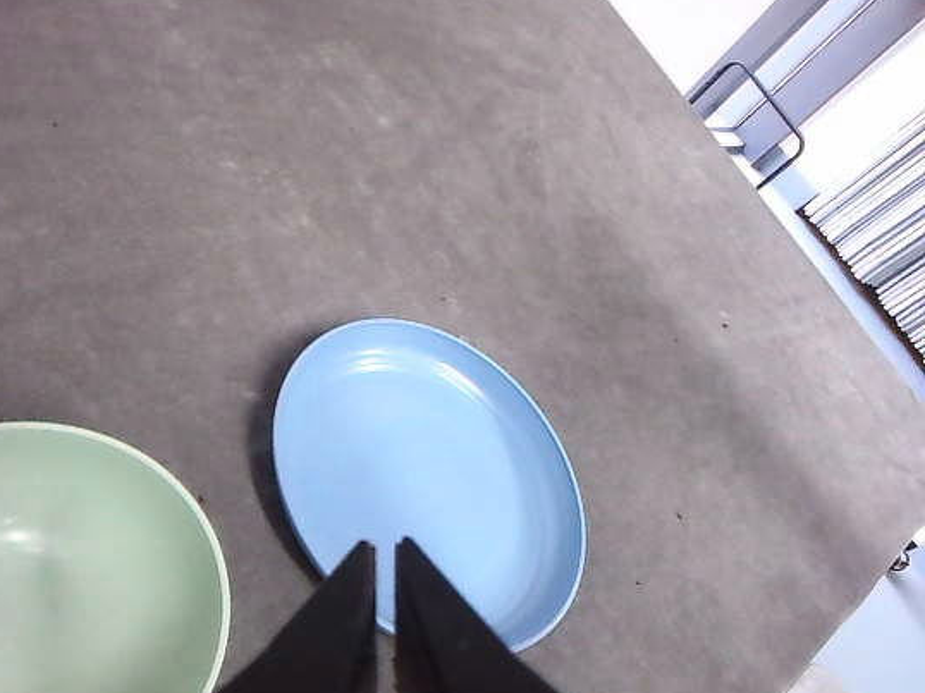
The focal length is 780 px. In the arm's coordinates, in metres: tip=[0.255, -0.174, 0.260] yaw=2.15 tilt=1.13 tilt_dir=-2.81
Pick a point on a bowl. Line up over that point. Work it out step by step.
Bowl: at (23, 606)
Going straight down, the gripper lands: below the image
Error right in the image ≈ -0.048 m
Error up in the image ≈ 0.079 m
Image right, in the arm's axes = (cos(yaw), sin(yaw)) = (cos(2.15), sin(2.15)) = (-0.547, 0.837)
Image up, in the arm's axes = (-sin(yaw), cos(yaw)) = (-0.837, -0.547)
Move = error right × image right + error up × image up = -0.048 × (-0.547, 0.837) + 0.079 × (-0.837, -0.547) = (-0.040, -0.083) m
Goal = tip + move = (0.255, -0.174) + (-0.040, -0.083) = (0.215, -0.257) m
Length of the move = √((-0.040)² + (-0.083)²) = 0.092 m
Lined up to begin with (within 0.02 m)? 0.092 ≥ 0.02, so no
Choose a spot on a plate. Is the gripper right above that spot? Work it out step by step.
Plate: at (427, 475)
Going straight down, the gripper lands: below the image
Error right in the image ≈ 0.139 m
Error up in the image ≈ 0.193 m
Image right, in the arm's axes = (cos(yaw), sin(yaw)) = (cos(2.15), sin(2.15)) = (-0.547, 0.837)
Image up, in the arm's axes = (-sin(yaw), cos(yaw)) = (-0.837, -0.547)
Move = error right × image right + error up × image up = 0.139 × (-0.547, 0.837) + 0.193 × (-0.837, -0.547) = (-0.238, 0.011) m
Goal = tip + move = (0.255, -0.174) + (-0.238, 0.011) = (0.017, -0.163) m
Length of the move = √((-0.238)² + 0.011²) = 0.238 m
Lined up (within 0.02 m)? 0.238 ≥ 0.02, so no
